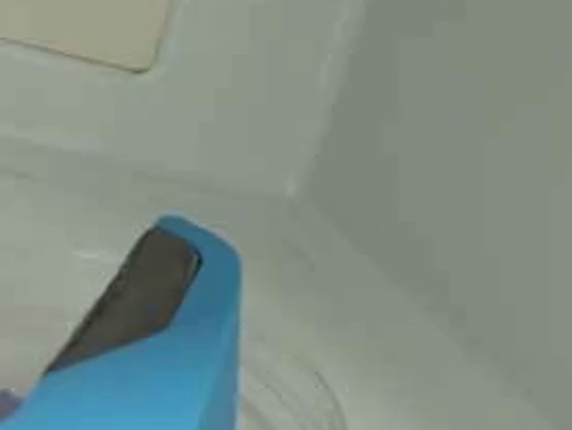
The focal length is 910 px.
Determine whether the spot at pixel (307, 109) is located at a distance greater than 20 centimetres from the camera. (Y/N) Y
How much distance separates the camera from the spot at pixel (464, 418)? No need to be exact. ~24 centimetres
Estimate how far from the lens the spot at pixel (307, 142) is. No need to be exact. ~37 centimetres
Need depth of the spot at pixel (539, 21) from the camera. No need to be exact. ~27 centimetres
